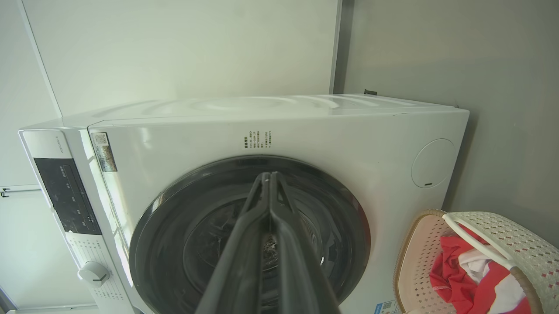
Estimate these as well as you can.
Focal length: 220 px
Question: Tell me whether the spot at <225, 175> is closer to the camera than the spot at <218, 23>. Answer yes or no.
Answer: yes

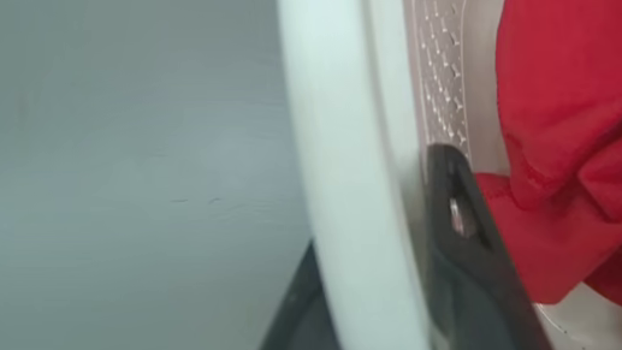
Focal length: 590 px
Question: Tell me whether the spot at <64, 271> is closer to the camera than the spot at <543, 79>. Answer yes or no.
Answer: no

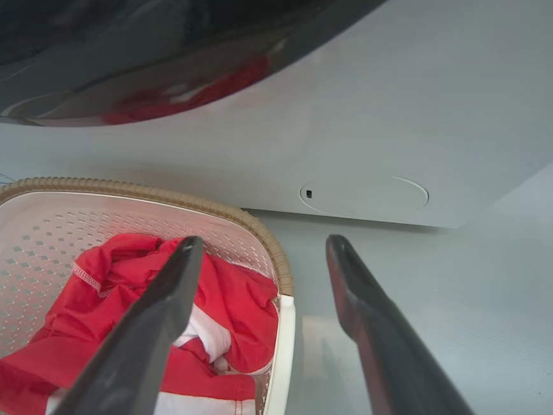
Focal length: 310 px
Question: Tell me whether the spot at <504, 338> is closer to the camera than the spot at <238, 386>. Answer yes or no.
Answer: no

